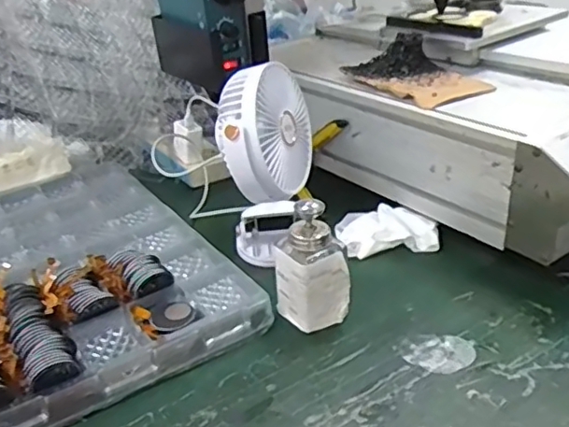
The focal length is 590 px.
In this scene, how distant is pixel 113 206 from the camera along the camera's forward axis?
29.61 inches

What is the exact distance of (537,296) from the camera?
0.59m

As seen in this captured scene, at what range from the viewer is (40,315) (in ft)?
1.69

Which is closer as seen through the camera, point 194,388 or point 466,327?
point 194,388

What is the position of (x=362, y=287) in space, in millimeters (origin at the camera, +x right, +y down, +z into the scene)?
(80, 76, 621)

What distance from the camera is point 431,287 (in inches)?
24.19

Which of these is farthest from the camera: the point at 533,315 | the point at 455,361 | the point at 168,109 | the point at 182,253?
the point at 168,109

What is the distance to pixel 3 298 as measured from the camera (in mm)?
545

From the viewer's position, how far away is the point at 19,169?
783 mm

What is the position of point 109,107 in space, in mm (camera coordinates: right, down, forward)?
(-257, -155, 851)

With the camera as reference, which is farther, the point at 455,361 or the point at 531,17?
the point at 531,17

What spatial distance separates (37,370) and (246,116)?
310mm

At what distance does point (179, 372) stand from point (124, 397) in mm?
52

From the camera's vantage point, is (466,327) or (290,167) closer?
(466,327)

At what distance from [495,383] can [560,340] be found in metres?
0.09

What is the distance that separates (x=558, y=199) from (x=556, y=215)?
1.6 centimetres

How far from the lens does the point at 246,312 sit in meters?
0.54

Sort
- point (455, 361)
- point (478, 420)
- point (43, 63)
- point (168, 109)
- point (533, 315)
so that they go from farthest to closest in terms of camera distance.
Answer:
1. point (168, 109)
2. point (43, 63)
3. point (533, 315)
4. point (455, 361)
5. point (478, 420)

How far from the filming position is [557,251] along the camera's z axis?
0.57 m

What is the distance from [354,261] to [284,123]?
0.17 meters

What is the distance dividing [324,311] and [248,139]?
0.619ft

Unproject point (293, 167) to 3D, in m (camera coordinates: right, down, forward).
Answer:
(0.010, -0.052, 0.677)

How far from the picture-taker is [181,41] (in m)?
0.85
